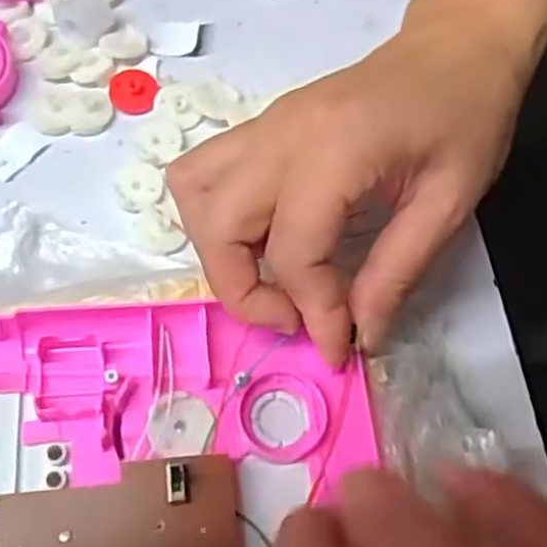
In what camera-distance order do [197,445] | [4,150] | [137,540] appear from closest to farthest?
[137,540], [197,445], [4,150]

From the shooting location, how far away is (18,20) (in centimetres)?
36.0

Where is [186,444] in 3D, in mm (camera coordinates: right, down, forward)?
(-30, 58, 254)

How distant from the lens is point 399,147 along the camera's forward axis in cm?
22.5

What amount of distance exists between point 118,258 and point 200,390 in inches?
3.25

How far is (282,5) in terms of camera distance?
37.1 cm

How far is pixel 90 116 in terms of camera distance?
0.344 m

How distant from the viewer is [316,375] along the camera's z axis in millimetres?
266

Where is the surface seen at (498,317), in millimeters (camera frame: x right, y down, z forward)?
(93, 18, 309)

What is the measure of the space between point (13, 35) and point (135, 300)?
17.6 centimetres

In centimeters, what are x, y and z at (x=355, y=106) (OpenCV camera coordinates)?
(2.5, -5.1, 22.2)

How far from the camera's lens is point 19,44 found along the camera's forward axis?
359 mm

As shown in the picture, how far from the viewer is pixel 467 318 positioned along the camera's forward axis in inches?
12.10

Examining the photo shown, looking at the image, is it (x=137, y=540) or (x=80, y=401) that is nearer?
(x=137, y=540)

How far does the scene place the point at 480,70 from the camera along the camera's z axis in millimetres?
238

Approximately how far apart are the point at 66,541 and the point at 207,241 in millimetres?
102

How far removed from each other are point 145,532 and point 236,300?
0.077 m

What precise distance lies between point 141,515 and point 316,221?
10.7cm

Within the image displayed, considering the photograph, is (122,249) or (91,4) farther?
(91,4)

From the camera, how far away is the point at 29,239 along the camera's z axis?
31.2 cm

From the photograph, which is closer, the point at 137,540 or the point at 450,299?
the point at 137,540

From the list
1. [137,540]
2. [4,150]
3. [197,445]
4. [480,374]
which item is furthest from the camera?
[4,150]

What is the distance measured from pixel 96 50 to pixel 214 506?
23.0cm
